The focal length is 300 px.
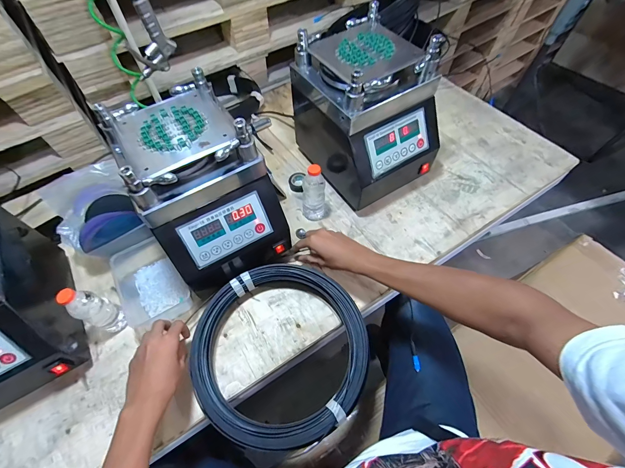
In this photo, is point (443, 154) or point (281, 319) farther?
point (443, 154)

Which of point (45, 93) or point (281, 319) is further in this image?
point (45, 93)

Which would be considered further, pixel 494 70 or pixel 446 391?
pixel 494 70

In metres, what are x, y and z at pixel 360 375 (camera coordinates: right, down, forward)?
(0.078, 0.238, 0.491)

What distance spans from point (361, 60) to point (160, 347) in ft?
1.99

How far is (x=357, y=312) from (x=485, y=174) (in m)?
0.52

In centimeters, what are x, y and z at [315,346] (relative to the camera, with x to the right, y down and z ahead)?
(0.4, 21.8, 56.3)

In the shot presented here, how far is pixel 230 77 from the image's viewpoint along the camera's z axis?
1.00m

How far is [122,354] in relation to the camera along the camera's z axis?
55.2 cm

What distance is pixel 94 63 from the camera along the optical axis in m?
0.75

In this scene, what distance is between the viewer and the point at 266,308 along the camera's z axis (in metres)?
0.60

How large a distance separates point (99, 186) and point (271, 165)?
0.41 m

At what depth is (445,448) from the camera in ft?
1.00

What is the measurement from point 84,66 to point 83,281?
552 millimetres

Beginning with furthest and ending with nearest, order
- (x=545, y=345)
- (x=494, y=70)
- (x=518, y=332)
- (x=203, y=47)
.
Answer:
1. (x=494, y=70)
2. (x=203, y=47)
3. (x=518, y=332)
4. (x=545, y=345)

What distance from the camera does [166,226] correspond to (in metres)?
0.48

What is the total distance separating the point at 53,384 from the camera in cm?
52.0

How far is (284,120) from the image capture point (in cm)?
90.9

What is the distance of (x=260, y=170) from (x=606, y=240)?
236.1cm

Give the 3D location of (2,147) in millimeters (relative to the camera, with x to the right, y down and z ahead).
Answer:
(-828, -230, 752)

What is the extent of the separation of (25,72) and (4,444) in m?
0.81

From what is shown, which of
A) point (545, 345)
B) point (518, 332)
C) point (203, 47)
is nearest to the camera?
point (545, 345)

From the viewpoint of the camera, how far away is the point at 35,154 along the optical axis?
83.9 centimetres
